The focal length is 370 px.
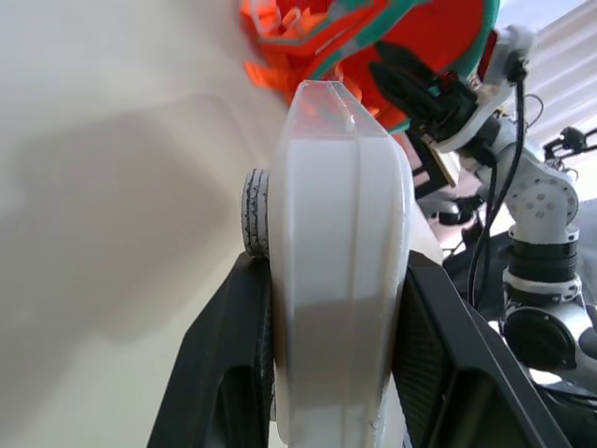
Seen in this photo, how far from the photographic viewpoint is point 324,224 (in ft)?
0.203

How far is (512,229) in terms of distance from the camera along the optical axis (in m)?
0.356

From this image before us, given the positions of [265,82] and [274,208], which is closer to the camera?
[274,208]

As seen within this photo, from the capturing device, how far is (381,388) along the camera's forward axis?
0.075m

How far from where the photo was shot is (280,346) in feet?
0.237

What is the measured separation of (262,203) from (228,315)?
1.01 inches

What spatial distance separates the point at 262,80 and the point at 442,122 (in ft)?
0.530

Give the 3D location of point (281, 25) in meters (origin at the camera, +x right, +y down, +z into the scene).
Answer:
(-0.017, -0.199, 0.363)

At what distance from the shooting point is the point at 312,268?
2.51 inches

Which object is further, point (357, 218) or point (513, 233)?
point (513, 233)

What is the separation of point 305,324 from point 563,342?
0.377m

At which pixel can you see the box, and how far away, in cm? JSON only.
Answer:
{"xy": [338, 232], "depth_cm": 6.2}

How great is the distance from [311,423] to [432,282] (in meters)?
0.042

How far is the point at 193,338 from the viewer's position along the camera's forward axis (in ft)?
0.200

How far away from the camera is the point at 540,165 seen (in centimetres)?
31.8

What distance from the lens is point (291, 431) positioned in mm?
83

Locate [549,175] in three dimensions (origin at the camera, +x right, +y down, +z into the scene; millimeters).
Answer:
(218, -44, 316)
